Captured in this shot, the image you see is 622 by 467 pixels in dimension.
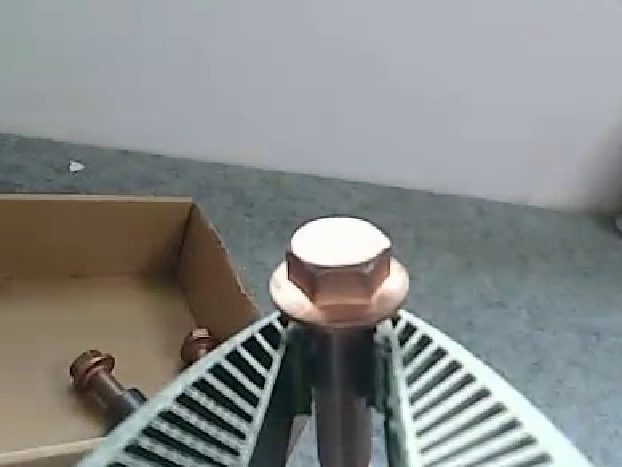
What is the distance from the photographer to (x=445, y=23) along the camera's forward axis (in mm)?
509

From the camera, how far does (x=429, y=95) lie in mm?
543

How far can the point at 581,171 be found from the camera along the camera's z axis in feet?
2.08

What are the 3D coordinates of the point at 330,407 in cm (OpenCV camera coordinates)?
(0.3, 2.8, 11.8)

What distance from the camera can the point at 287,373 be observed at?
0.385 ft

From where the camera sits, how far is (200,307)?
1.247 feet

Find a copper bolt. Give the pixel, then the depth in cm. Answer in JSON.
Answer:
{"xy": [339, 277], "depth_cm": 11.0}

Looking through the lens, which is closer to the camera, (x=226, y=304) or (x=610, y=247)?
(x=226, y=304)

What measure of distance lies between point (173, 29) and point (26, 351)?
22.5cm

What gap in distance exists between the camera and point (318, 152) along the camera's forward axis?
54.7cm

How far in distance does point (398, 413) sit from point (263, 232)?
0.38 meters

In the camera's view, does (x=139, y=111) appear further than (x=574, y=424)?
Yes

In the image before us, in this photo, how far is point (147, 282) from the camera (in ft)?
1.31

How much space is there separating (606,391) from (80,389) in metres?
0.32

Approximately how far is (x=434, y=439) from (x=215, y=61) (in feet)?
1.39

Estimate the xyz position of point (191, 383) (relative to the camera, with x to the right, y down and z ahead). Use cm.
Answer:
(-1.8, 2.2, 10.9)

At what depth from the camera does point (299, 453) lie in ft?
1.13

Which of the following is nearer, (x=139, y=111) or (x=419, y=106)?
(x=139, y=111)
